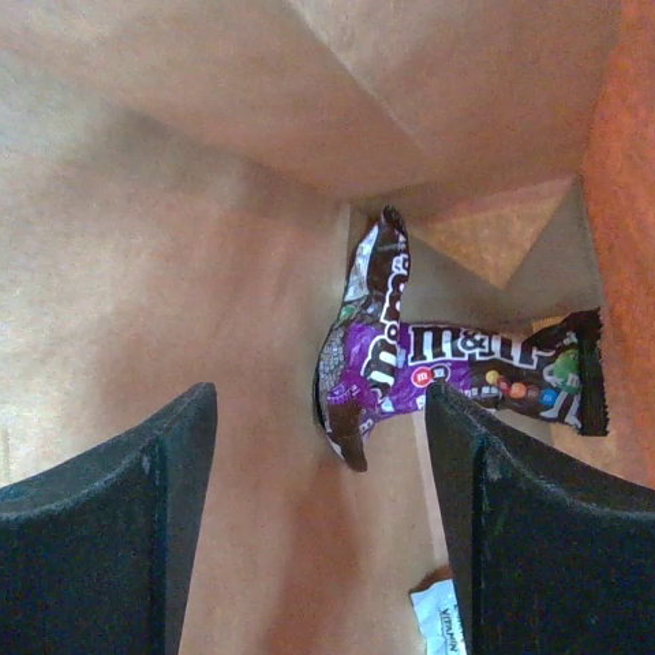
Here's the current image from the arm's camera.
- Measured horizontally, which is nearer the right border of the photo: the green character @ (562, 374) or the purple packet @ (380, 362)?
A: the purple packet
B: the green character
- B
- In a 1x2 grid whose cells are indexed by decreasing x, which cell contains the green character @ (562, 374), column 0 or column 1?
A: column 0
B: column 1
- A
